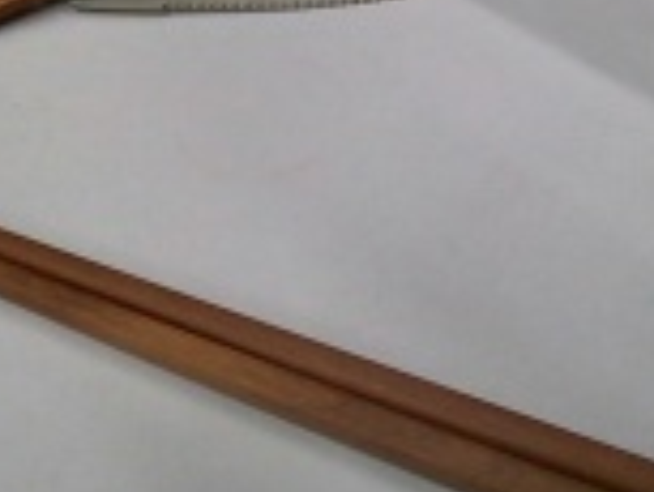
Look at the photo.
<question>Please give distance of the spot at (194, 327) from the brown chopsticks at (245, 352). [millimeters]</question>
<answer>About 11 millimeters</answer>
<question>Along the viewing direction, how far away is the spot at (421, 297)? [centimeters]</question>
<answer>About 17 centimeters</answer>
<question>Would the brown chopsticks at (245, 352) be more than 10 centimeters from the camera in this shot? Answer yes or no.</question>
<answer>Yes</answer>
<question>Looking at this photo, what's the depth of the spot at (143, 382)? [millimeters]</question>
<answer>About 169 millimeters</answer>
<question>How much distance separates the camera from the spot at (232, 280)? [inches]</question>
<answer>About 7 inches</answer>
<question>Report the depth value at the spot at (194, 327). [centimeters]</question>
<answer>About 17 centimeters</answer>
